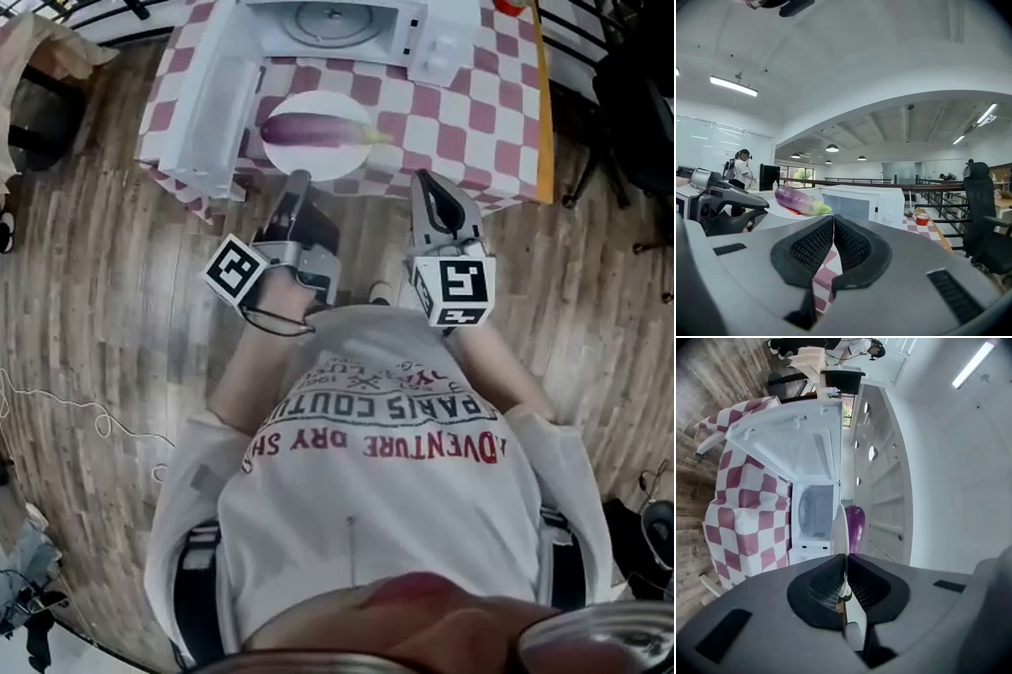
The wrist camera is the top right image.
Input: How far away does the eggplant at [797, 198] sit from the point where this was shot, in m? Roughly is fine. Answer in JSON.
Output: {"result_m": 0.2}
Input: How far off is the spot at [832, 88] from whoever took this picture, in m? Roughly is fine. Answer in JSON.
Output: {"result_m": 1.9}
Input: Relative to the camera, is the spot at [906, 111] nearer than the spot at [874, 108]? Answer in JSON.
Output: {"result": false}
